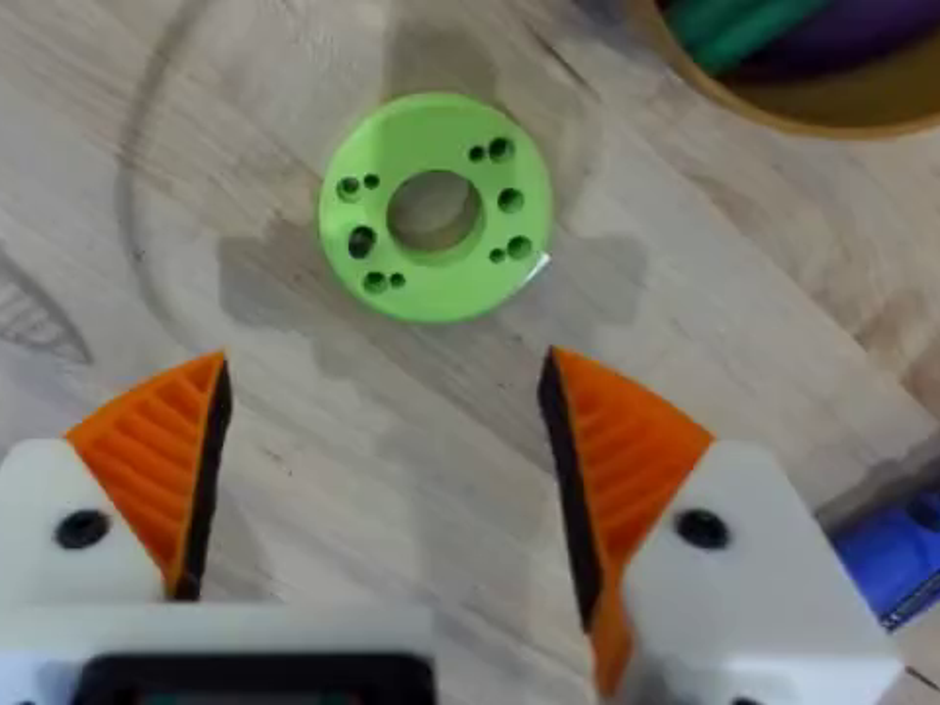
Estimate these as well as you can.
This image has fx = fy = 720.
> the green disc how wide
87 millimeters
